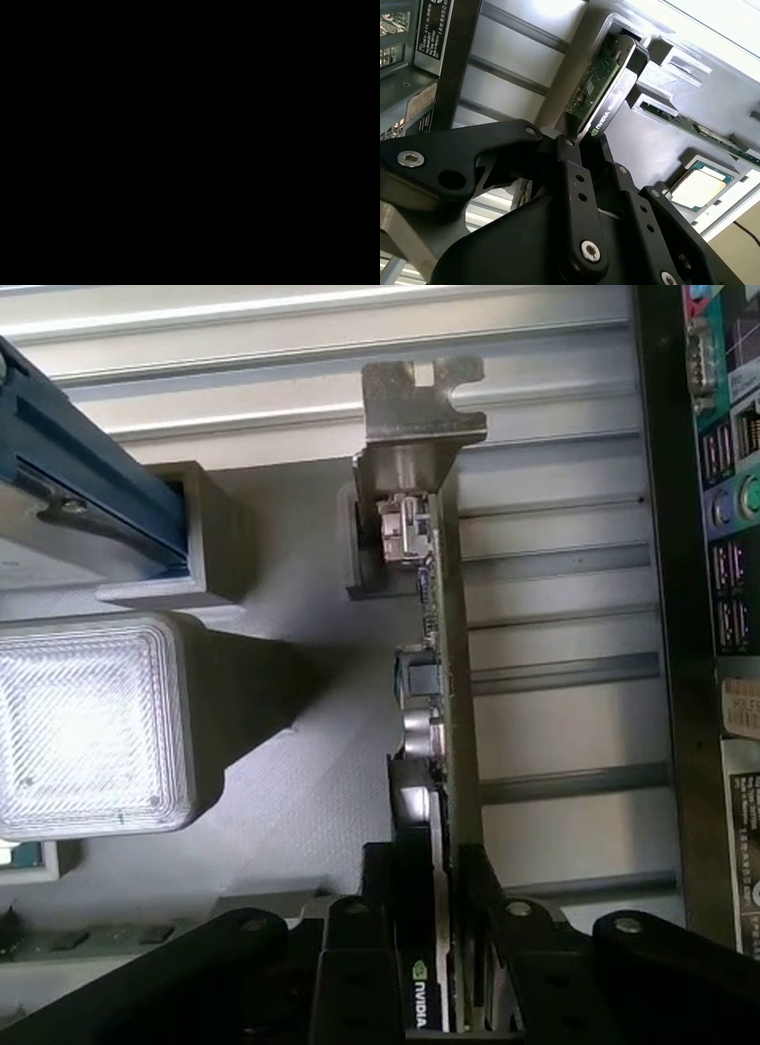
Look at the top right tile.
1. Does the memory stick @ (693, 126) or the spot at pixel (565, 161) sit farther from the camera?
The memory stick @ (693, 126), by depth.
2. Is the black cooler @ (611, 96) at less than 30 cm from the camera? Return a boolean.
True
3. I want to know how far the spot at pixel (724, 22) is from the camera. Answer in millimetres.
175 mm or so.
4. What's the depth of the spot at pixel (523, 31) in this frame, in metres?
0.180 m, roughly.
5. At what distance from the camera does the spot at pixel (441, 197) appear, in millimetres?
Roughly 61 mm from the viewpoint.
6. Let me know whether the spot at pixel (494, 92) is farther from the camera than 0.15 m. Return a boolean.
True
